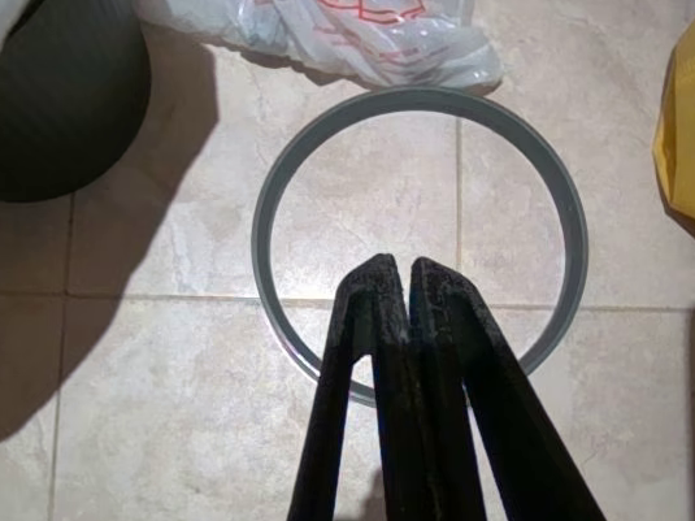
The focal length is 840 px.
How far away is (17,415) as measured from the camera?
0.628m

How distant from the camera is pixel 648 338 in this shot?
2.084 feet

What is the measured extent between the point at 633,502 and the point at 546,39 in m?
0.365

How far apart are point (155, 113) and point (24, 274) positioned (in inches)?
6.45

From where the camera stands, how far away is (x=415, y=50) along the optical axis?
62.7 centimetres

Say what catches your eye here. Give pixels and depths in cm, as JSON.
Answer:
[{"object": "bin", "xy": [60, 69], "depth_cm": 49.0}]

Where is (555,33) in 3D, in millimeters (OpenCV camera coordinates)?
(164, -181, 676)

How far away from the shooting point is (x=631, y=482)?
0.618 metres

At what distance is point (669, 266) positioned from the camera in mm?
644

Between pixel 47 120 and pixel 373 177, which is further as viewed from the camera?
pixel 373 177

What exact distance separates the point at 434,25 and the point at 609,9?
158mm

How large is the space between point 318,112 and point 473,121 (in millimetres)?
122

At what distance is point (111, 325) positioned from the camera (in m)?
0.642

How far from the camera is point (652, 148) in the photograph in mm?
660

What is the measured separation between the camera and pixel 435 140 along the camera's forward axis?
66.5 cm

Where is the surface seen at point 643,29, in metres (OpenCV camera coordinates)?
(0.234, -0.184, 0.676)
